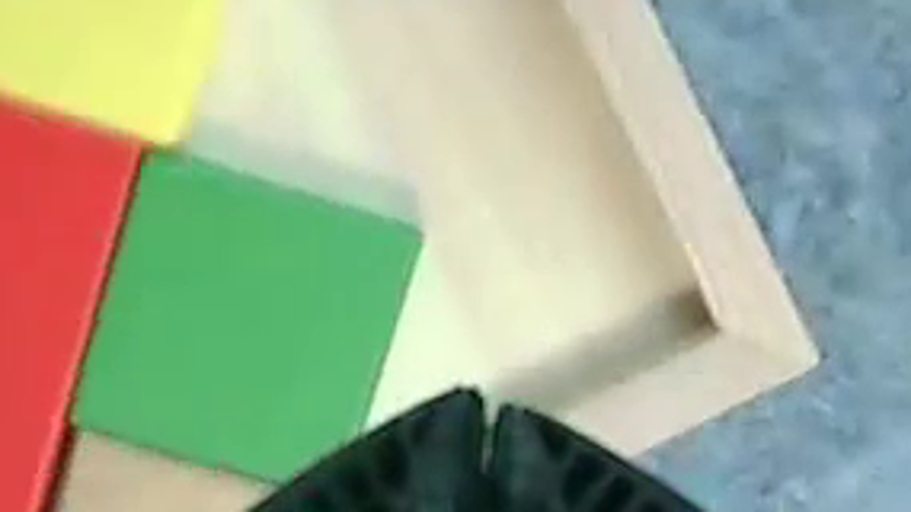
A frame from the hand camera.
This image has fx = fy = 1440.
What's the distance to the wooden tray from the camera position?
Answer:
7.2 in
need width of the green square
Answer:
1.4 in
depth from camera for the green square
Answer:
7.0 in
